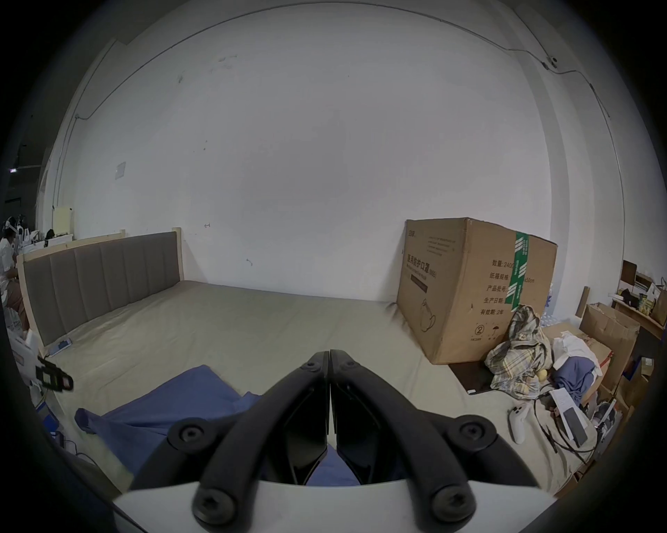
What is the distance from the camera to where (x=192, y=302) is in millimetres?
874

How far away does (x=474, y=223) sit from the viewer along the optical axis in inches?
18.82

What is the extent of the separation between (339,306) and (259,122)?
1.239 m

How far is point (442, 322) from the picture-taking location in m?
0.577

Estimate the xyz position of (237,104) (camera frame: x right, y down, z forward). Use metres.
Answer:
(-0.667, -1.126, 0.946)

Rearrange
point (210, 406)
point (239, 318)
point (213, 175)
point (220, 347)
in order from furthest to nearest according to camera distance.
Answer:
point (213, 175) → point (239, 318) → point (220, 347) → point (210, 406)

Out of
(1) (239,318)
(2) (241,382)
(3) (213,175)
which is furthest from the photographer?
(3) (213,175)

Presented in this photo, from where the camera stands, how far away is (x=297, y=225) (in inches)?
43.21

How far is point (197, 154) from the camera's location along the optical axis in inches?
40.89

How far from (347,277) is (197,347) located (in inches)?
33.23

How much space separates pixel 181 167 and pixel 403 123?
1.567m

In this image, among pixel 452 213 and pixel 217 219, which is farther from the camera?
pixel 217 219

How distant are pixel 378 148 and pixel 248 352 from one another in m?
1.164

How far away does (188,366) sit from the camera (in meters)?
0.447

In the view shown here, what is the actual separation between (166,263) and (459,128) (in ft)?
6.914

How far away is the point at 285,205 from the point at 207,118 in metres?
0.986

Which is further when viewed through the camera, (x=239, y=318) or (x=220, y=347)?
(x=239, y=318)

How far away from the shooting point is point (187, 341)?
1.838 feet

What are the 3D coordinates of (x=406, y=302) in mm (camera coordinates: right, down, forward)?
(380, 185, 972)

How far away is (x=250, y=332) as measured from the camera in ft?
2.307

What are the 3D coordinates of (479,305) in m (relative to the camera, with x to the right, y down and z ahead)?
(0.476, 0.125, 0.522)

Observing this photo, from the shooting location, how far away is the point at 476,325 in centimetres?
53.7

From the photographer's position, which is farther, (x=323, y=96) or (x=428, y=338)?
(x=323, y=96)
